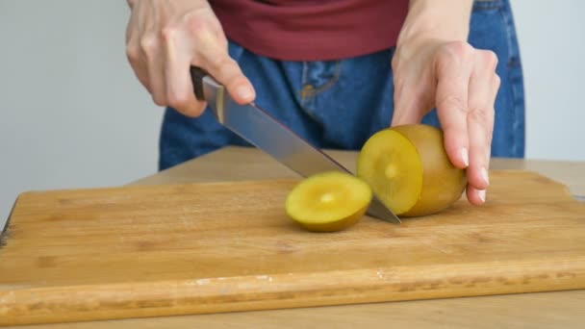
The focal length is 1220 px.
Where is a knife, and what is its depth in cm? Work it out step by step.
Position in the image: (271, 136)
Edge pixels: (190, 76), (398, 222)
Size in the image = sqrt((398 - 190)**2 + (222 - 76)**2) = 254 px
Real size ~ 16.0 cm
Distance from the camera = focal length * real size / size in the image = 1220 * 16.0 / 254 = 76.9 cm
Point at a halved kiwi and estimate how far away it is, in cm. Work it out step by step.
Position in the image: (411, 170)
Edge pixels: (365, 143), (459, 197)
Size in the image = sqrt((459 - 365)**2 + (197 - 143)**2) = 108 px
Real size ~ 6.3 cm
Distance from the camera = focal length * real size / size in the image = 1220 * 6.3 / 108 = 71.2 cm
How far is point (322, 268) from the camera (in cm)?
62.8
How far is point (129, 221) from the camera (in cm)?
71.0
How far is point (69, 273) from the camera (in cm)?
62.9
